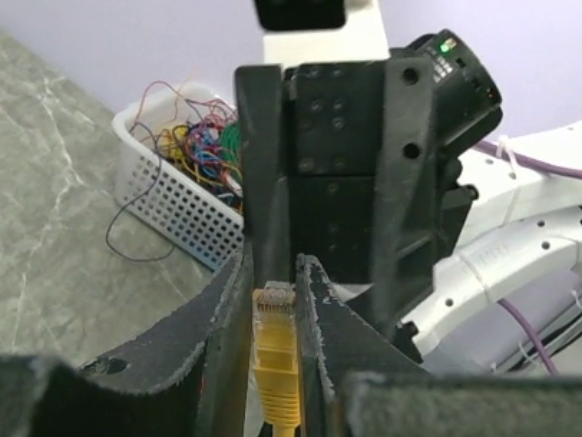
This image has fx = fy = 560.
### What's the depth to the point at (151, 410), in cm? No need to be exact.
5 centimetres

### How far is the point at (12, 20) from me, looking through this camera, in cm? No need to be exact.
84 centimetres

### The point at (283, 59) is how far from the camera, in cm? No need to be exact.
26 centimetres

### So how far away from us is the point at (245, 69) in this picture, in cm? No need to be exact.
24 centimetres

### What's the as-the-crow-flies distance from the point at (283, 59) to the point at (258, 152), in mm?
55 millimetres

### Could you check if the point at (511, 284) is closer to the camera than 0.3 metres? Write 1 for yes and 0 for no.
0

